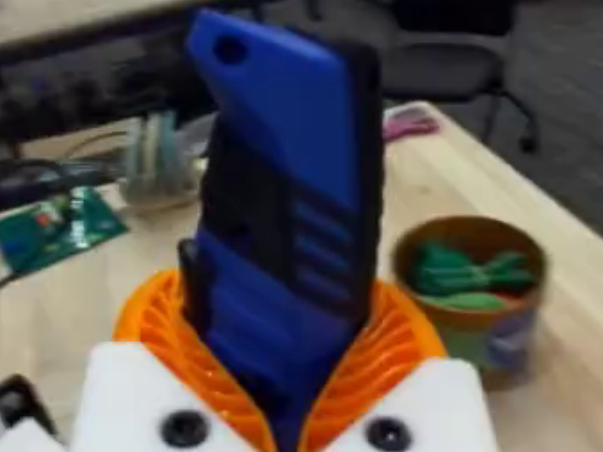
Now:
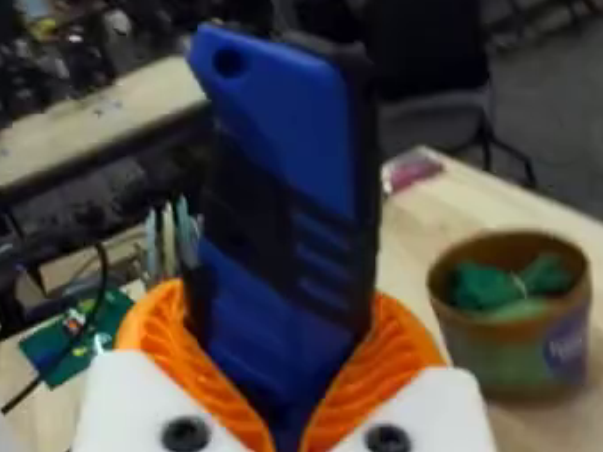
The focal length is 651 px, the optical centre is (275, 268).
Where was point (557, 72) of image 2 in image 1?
[586, 27]
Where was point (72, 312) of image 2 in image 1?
[45, 204]
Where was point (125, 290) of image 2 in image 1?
[100, 191]
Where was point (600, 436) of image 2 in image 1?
[520, 431]
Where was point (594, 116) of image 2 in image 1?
out of view
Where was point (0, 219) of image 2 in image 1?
out of view
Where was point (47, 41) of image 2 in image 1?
out of view
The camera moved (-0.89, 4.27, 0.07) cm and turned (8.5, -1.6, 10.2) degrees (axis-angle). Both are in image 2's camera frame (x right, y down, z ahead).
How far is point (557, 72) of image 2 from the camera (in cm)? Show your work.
Match in image 1: (586, 27)
Lens distortion: small
Without the rotation = (586, 27) rotated by (-8.5, 1.6, -10.2) degrees = (555, 79)
Disparity in y = 79 - 72 = 7 px, too small to triangulate
Depth by eye ~ 351.4 cm
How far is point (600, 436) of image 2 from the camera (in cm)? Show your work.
Match in image 1: (520, 431)
Lens distortion: small
Without the rotation = (520, 431) rotated by (-8.5, 1.6, -10.2) degrees = (588, 489)
Disparity in y = 489 - 436 = 53 px
Pixels from centre = 489 - 268 = 221 px
Depth = (focal length * move down - pixels from centre * move ahead) / disparity = (651 * 4.27 - 221 * 0.07) / 53 = (2779.77 - 15.47) / 53 = 2764.3 / 53 = 52.2 cm
